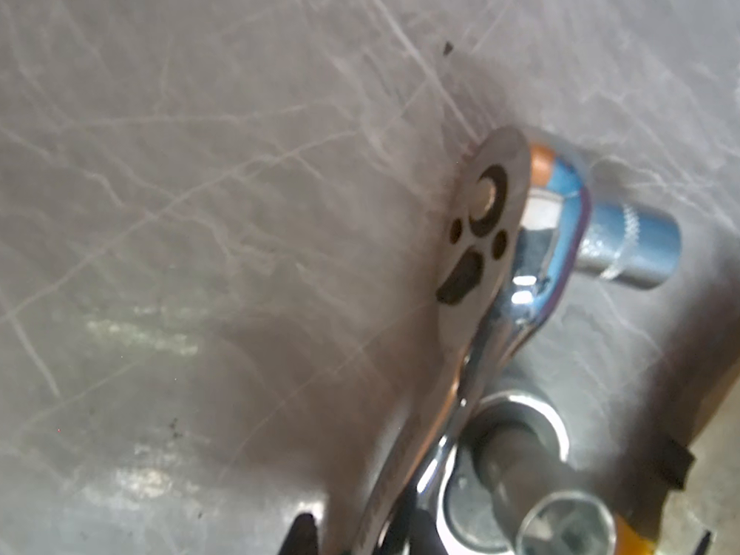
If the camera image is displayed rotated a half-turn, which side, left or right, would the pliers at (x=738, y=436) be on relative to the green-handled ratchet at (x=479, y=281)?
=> left
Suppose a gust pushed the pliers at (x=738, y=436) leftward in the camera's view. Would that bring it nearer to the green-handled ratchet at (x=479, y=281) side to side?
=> yes
